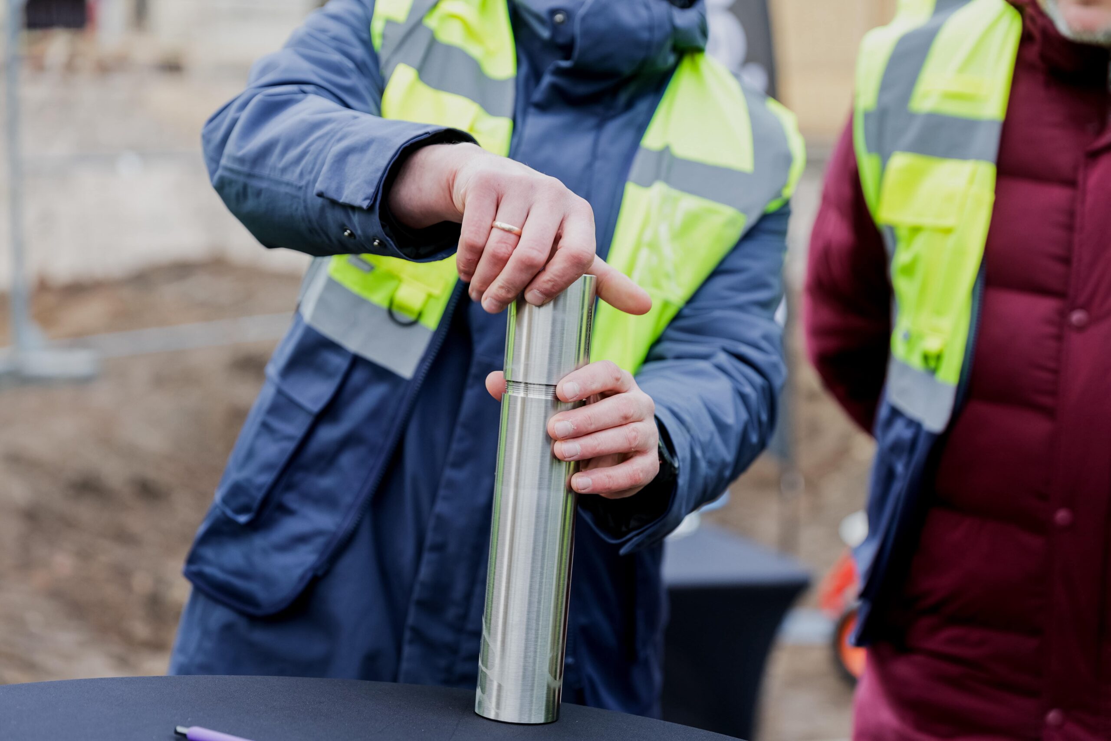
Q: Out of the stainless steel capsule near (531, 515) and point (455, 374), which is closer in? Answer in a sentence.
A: Of the stainless steel capsule near (531, 515) and point (455, 374), the camera is closer to the stainless steel capsule near (531, 515).
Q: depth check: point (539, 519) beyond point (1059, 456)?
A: nope
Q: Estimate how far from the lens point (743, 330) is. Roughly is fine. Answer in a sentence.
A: The picture puts point (743, 330) at a depth of 1.7 m.
